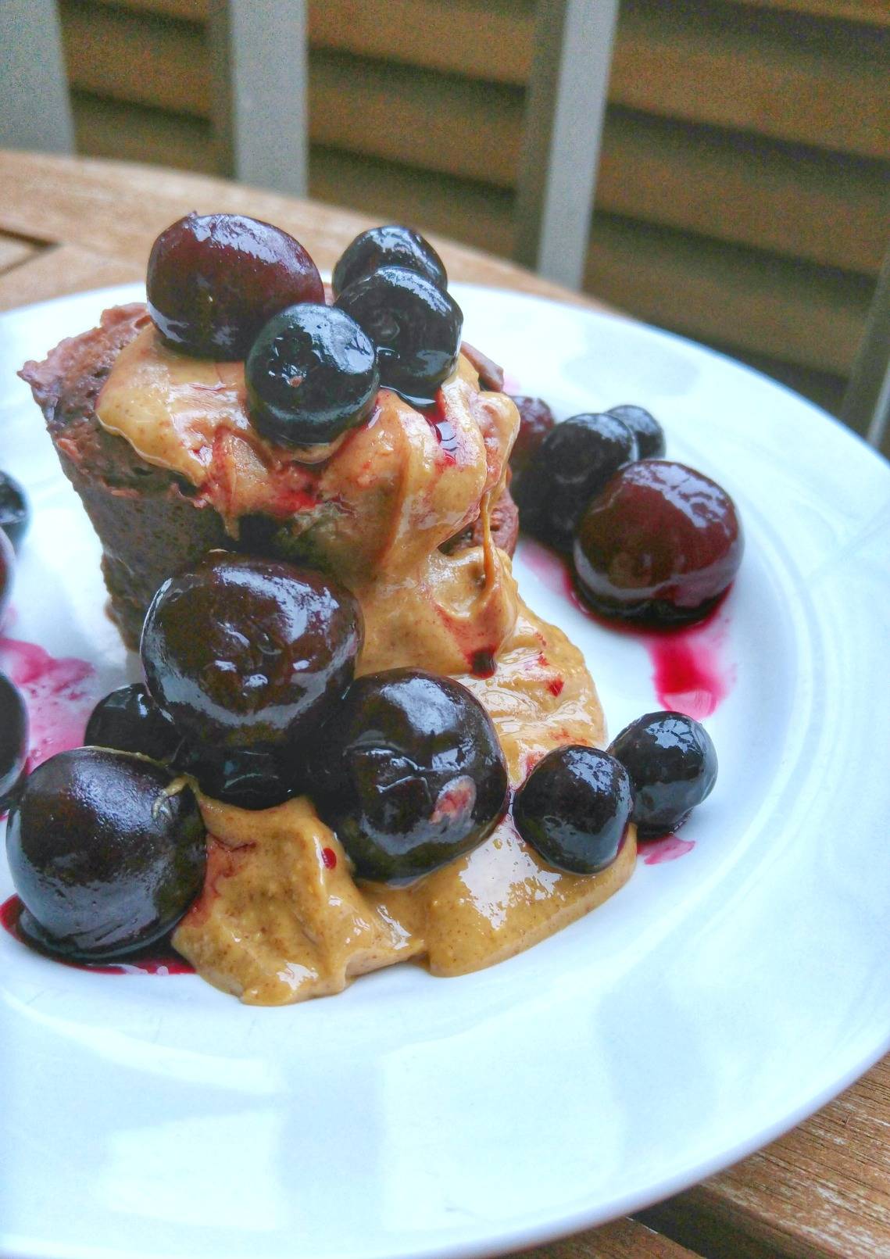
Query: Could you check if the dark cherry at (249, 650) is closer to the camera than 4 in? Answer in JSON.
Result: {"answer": false}
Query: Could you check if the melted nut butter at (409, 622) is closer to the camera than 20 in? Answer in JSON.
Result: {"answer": true}
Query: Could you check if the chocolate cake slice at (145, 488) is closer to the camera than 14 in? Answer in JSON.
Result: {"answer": true}
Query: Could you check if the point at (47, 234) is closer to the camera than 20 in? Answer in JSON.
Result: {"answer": true}
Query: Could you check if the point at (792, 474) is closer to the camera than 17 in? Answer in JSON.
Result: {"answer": true}
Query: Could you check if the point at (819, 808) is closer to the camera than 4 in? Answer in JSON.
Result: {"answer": false}
